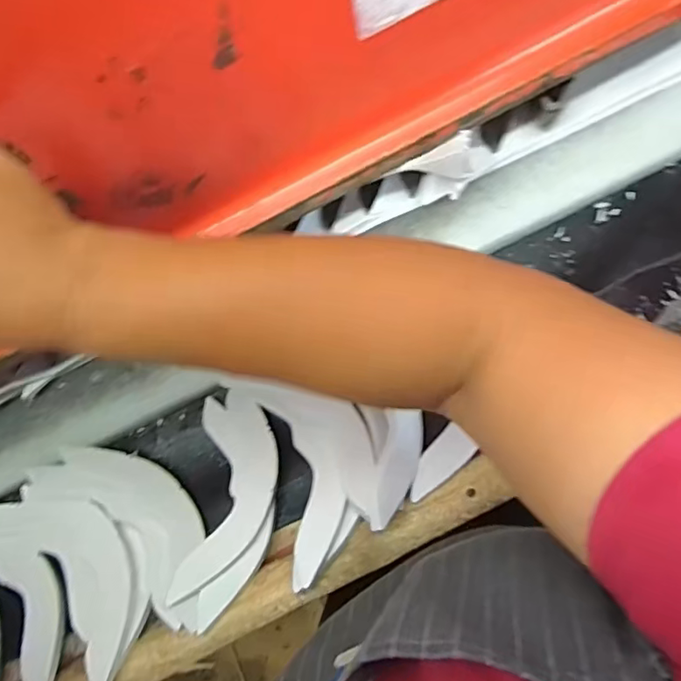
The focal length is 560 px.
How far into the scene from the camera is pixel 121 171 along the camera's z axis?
347mm

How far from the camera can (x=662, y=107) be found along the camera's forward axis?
0.49 m

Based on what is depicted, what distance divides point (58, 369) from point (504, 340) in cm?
41.7

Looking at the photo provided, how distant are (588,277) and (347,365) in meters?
0.32

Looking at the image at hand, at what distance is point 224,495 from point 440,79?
15.46 inches

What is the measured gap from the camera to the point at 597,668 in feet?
0.65

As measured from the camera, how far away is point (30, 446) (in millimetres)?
521

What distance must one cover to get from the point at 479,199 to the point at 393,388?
0.29m

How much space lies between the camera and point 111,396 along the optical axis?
0.51 meters

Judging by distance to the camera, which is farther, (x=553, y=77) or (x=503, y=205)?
(x=503, y=205)

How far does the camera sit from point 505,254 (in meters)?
0.53

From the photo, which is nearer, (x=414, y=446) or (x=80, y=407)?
(x=414, y=446)

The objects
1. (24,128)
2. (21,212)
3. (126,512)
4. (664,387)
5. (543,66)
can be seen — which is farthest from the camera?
(126,512)

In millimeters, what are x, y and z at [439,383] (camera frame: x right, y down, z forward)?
(47, 21, 270)

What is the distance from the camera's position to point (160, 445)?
530 mm

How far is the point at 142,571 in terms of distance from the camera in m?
0.47

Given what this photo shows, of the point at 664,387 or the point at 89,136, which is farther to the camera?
the point at 89,136

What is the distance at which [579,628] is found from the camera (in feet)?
0.72

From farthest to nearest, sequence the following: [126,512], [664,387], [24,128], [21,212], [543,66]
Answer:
[126,512], [543,66], [24,128], [21,212], [664,387]

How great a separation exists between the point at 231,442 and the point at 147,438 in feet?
0.30

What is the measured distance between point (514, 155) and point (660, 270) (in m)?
0.16

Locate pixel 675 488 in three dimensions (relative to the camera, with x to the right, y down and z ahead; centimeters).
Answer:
(10.4, 4.6, 17.6)

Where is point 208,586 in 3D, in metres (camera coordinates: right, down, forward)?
(-0.105, 0.196, 0.451)
